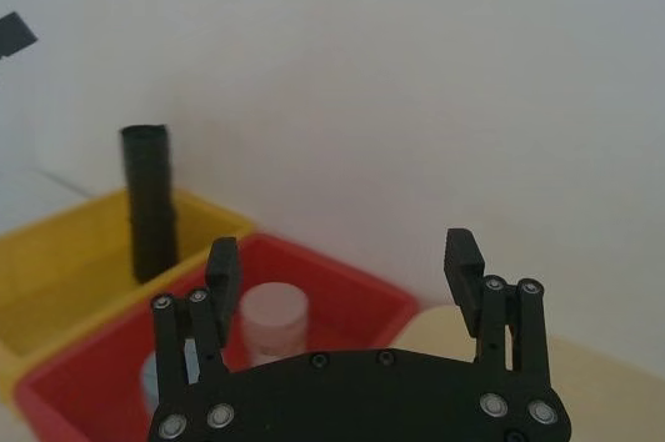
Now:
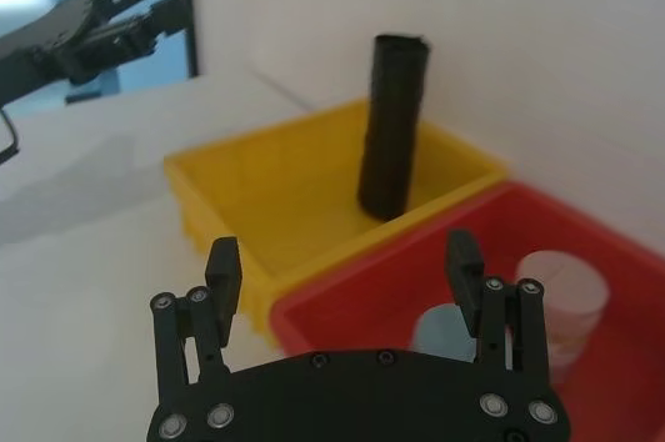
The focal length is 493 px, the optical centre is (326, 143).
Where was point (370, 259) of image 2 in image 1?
[120, 321]
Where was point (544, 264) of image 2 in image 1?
[262, 294]
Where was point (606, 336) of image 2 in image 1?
[335, 343]
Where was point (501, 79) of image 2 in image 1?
[236, 152]
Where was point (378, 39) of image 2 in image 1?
[122, 132]
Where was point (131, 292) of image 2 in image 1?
out of view
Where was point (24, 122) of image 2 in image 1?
out of view
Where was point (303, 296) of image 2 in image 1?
[49, 366]
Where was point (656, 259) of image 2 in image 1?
[357, 273]
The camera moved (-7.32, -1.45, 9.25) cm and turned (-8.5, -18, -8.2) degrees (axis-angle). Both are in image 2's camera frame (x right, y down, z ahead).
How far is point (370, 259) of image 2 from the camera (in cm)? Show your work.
In image 1: (120, 321)
Lens distortion: small
Without the rotation = (120, 321) rotated by (8.5, 18, 8.2) degrees = (274, 214)
Shift in x = 274 - 370 = -96 px
Pixels from centre = 274 - 326 = -52 px
Depth = (focal length * move right - pixels from centre * move ahead) / shift = (493 * (-7.32) - (-52) * 9.25) / (-96) = (-3608.76 - (-481)) / (-96) = -3127.76 / (-96) = 32.6 cm
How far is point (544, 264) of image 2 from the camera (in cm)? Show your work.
In image 1: (262, 294)
Lens distortion: small
Without the rotation = (262, 294) rotated by (8.5, 18, 8.2) degrees = (402, 218)
Shift in x = 402 - 544 = -142 px
Pixels from centre = 402 - 326 = 76 px
Depth = (focal length * move right - pixels from centre * move ahead) / shift = (493 * (-7.32) - 76 * 9.25) / (-142) = (-3608.76 - 703) / (-142) = -4311.76 / (-142) = 30.4 cm
